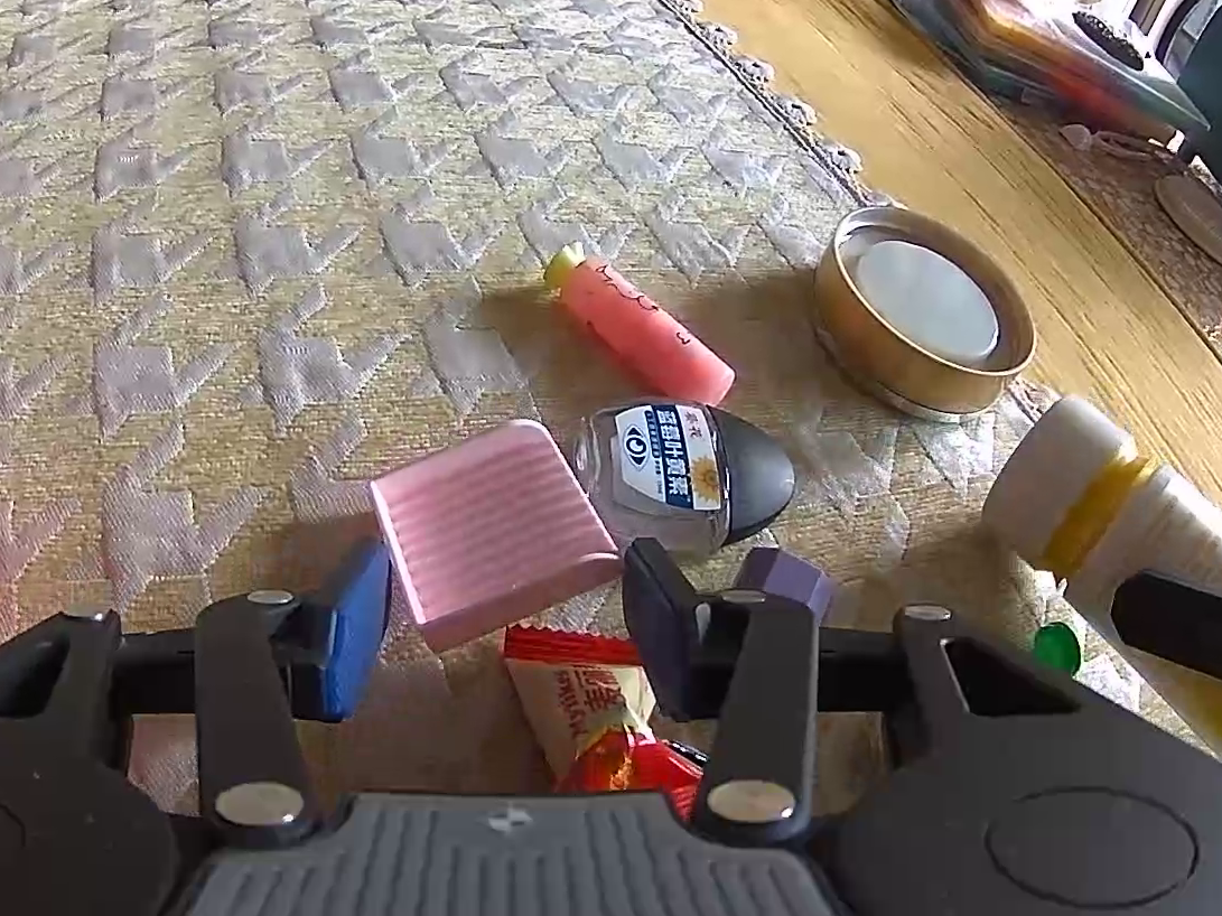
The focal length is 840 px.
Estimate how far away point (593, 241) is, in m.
0.257
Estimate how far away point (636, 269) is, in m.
0.252
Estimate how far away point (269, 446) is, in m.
0.188
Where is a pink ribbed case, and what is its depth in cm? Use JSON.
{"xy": [488, 530], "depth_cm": 14.6}
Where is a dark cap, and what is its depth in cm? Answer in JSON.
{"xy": [756, 477], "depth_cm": 18.8}
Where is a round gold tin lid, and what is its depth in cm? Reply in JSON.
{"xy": [920, 311], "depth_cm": 23.3}
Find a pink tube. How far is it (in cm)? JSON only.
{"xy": [640, 323], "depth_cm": 21.5}
